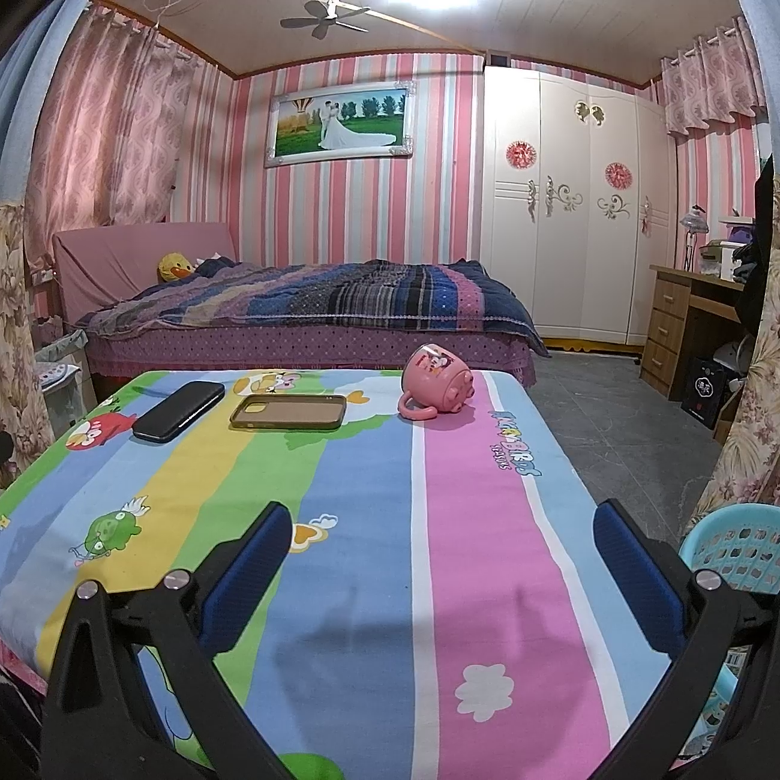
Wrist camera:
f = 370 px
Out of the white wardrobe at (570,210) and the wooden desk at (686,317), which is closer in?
The wooden desk.
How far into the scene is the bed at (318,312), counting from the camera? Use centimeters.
Estimated at 120.7cm.
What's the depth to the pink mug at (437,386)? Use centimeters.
Around 45.4cm.
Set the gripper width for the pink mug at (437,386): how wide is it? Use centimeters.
Somewhere near 9.4cm.
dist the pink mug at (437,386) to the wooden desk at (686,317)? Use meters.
About 1.874m apart.
